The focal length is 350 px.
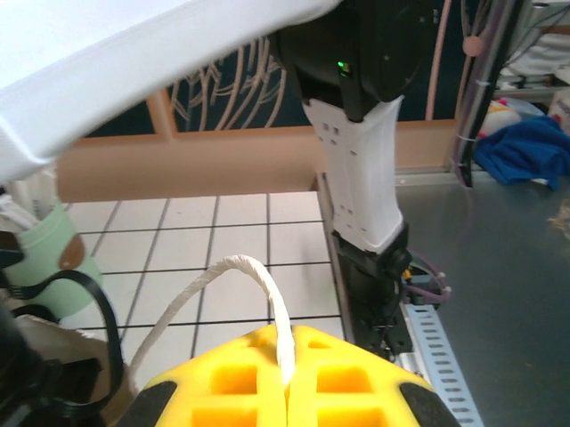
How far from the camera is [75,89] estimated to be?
11.7cm

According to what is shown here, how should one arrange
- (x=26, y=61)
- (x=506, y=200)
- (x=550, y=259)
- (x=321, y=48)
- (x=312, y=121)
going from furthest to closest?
(x=506, y=200), (x=550, y=259), (x=312, y=121), (x=321, y=48), (x=26, y=61)

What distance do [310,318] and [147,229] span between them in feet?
1.129

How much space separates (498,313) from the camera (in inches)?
19.07

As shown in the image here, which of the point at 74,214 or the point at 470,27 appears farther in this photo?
the point at 74,214

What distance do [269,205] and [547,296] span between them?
0.465 m

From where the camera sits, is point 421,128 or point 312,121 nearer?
point 312,121

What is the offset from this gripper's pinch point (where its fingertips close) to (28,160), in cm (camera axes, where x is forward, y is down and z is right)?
(2.1, -5.2, -8.5)

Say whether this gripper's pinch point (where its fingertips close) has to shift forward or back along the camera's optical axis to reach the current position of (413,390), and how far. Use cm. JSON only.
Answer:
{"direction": "back", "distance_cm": 3.2}

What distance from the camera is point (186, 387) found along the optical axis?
0.063 meters

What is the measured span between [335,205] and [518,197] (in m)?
0.506

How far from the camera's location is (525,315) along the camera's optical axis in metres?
0.480

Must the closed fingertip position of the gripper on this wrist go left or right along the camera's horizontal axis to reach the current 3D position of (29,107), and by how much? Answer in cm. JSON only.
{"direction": "left", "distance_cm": 8.1}

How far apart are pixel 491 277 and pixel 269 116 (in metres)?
0.469

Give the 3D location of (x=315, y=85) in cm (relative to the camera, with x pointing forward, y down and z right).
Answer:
(25.9, -9.6, 2.4)

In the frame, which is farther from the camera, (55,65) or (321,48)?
(321,48)

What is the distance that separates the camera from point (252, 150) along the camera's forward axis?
2.366 feet

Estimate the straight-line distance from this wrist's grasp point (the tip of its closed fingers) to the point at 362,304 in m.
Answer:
0.415

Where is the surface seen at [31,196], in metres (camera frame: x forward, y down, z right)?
(0.408, -0.023, -0.295)

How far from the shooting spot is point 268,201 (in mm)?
692

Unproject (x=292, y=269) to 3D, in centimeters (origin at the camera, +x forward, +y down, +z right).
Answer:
(55.7, 8.6, 1.5)

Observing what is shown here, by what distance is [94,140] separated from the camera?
0.692m

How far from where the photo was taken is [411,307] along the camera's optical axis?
496 millimetres

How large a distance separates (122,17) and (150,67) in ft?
0.061

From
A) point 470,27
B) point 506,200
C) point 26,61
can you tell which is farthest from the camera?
point 506,200

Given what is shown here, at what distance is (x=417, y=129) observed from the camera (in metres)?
0.703

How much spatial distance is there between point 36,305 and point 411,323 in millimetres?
511
